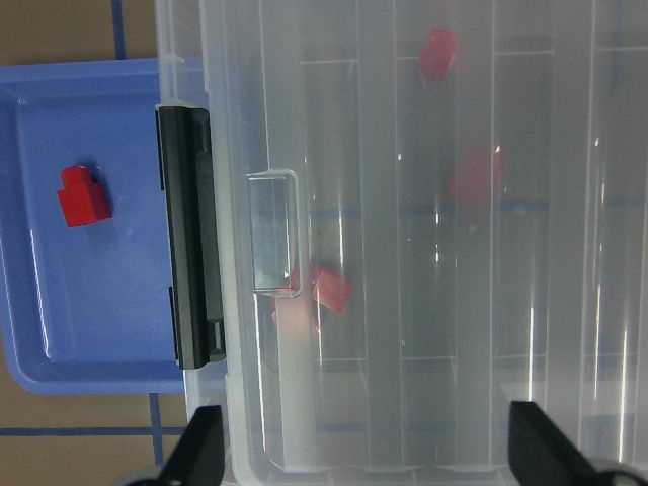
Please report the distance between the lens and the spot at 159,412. 51.5 centimeters
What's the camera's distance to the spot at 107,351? 50.9 centimeters
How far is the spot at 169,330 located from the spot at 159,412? 9.5 centimeters
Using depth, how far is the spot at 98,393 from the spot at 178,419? 8.9 centimeters
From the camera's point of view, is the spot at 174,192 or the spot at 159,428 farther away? the spot at 159,428
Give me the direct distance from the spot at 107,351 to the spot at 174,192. 29.4 centimeters
